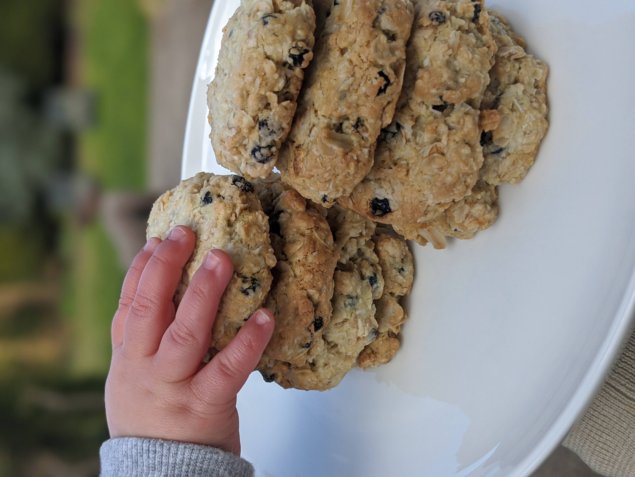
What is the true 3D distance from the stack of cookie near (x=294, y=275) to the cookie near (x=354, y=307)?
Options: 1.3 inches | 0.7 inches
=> 1.3 inches
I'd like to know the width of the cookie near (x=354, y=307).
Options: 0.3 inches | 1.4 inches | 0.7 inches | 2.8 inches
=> 2.8 inches
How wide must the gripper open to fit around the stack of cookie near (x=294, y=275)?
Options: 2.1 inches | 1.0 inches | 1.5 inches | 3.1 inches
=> 3.1 inches
